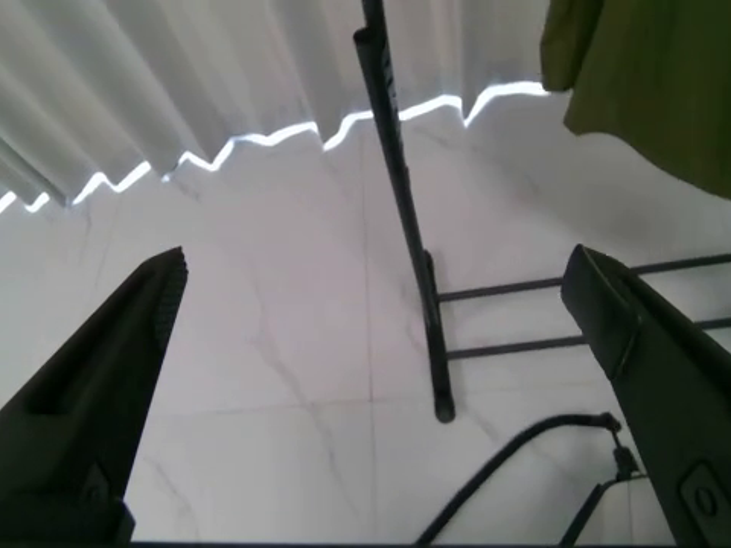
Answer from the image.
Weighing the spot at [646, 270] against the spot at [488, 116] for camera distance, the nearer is the spot at [646, 270].
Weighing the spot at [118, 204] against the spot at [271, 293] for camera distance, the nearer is the spot at [271, 293].
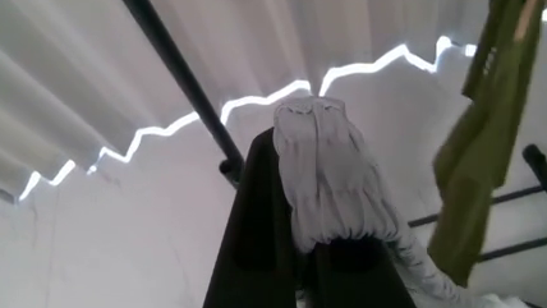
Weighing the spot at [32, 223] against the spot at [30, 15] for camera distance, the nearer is the spot at [30, 15].
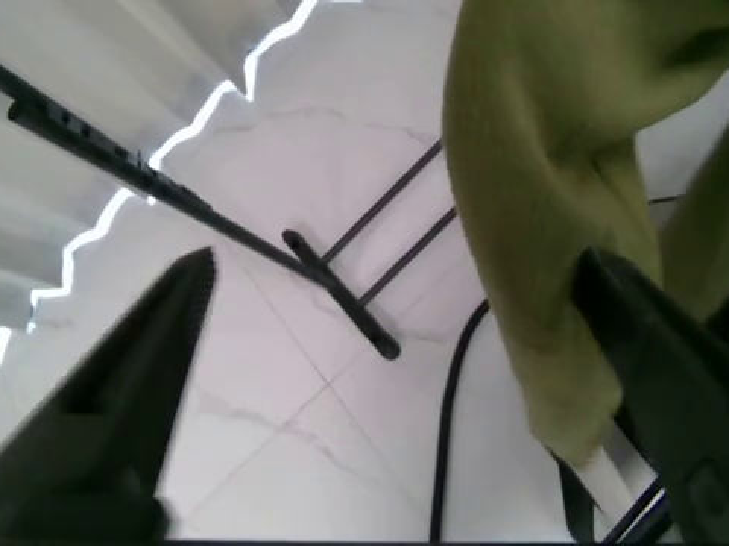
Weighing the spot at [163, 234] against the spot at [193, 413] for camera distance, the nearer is the spot at [193, 413].
